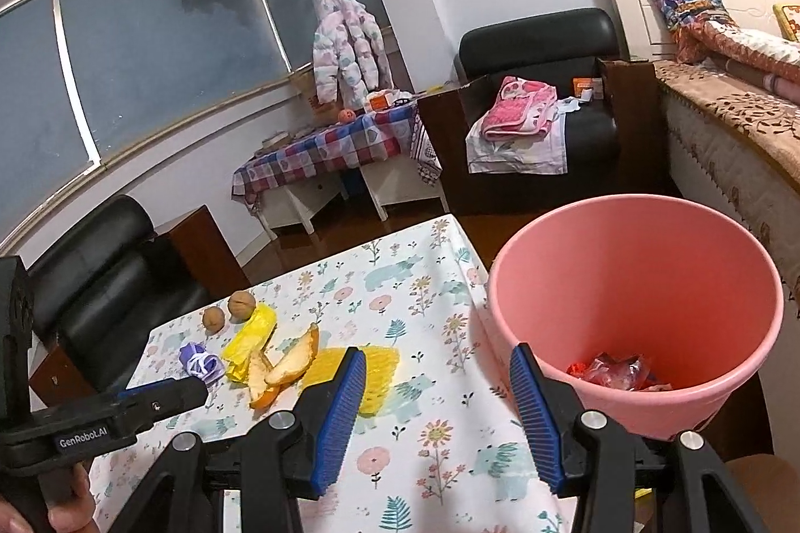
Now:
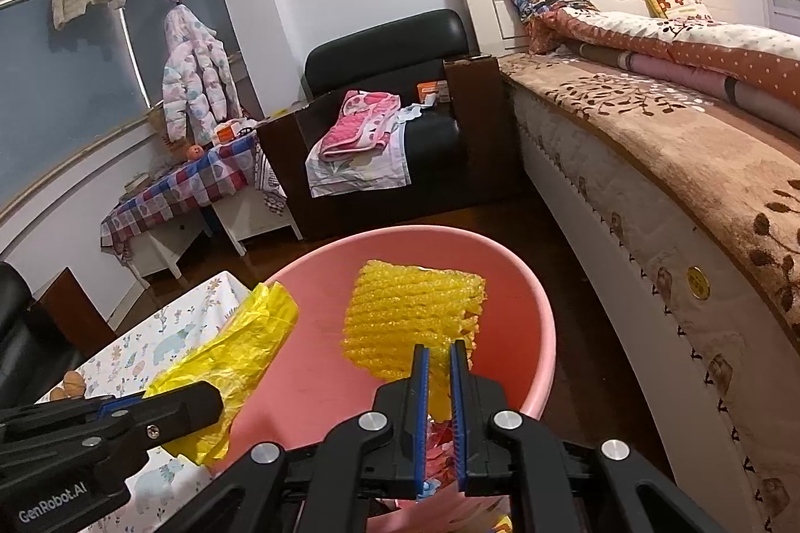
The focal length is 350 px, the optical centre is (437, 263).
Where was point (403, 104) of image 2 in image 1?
[560, 96]
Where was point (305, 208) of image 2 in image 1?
[455, 183]
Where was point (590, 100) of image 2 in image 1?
[748, 117]
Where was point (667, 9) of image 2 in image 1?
[797, 31]
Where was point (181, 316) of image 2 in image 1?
[399, 250]
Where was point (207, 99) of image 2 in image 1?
[359, 68]
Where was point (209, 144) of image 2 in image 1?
[361, 110]
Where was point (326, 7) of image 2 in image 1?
out of view
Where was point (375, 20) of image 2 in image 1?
[527, 11]
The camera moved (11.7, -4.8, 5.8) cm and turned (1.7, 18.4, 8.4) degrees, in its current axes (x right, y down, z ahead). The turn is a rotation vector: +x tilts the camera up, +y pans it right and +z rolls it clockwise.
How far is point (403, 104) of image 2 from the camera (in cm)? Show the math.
Same point in image 1: (560, 96)
Lens distortion: too large to triangulate
Depth ≈ 137.1 cm
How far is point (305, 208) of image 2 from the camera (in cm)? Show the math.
Same point in image 1: (455, 183)
Lens distortion: too large to triangulate
Depth ≈ 130.5 cm
